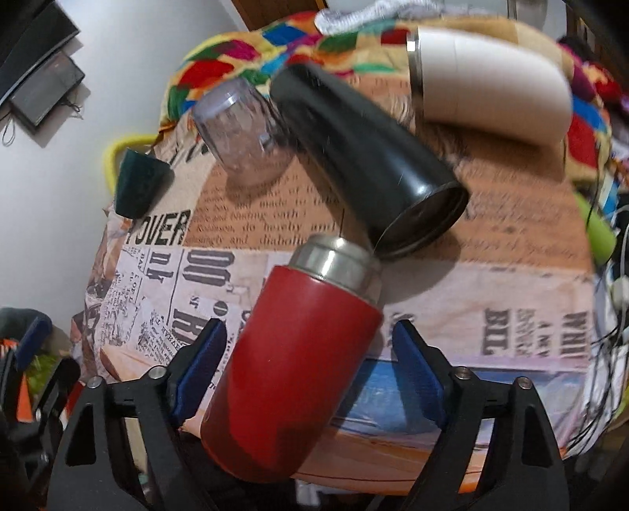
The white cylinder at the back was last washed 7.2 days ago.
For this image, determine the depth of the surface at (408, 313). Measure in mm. 131 millimeters
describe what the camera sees A gripper is over a table covered in newspaper-print cloth, with several bottles and cups lying on it and a colourful patterned cloth behind.
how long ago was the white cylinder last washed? 7.2 days ago
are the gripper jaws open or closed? open
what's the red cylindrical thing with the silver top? It looks like an insulated flask or thermos bottle.
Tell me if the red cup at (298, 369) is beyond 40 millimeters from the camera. Yep
